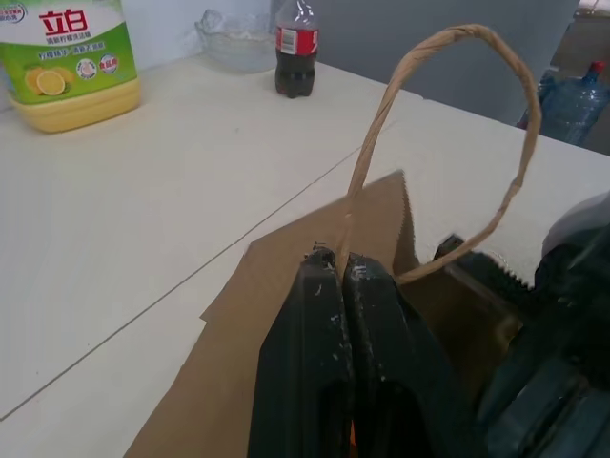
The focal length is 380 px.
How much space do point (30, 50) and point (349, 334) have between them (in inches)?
19.53

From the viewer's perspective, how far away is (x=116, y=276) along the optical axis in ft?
1.001

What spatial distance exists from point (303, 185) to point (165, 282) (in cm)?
18.2

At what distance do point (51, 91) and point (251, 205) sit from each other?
280 millimetres

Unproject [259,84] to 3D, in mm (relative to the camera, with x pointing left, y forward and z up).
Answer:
(76, 622, 239)

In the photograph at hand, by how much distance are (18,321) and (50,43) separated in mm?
311

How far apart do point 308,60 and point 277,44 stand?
0.049 m

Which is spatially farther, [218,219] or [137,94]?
[137,94]

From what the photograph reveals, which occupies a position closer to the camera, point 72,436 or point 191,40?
point 72,436

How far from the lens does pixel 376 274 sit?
0.252 ft

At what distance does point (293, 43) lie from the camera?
52.4 centimetres

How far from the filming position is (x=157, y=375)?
0.246m

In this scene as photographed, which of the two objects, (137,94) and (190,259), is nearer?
(190,259)

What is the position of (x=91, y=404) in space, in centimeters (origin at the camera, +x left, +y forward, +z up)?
(13.2, 23.0, -10.8)

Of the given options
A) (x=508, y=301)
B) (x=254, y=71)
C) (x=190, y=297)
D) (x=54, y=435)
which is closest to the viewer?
(x=508, y=301)

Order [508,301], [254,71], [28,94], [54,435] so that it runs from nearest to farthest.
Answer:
[508,301] < [54,435] < [28,94] < [254,71]

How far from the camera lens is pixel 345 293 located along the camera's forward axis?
0.249ft

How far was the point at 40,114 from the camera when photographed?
1.459ft

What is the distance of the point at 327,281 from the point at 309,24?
531 mm

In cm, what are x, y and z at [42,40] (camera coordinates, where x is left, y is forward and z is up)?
(28.3, 40.1, 20.3)

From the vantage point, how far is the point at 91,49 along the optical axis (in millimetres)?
438

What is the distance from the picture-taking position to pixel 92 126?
1.595 feet

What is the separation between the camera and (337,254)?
0.089 m
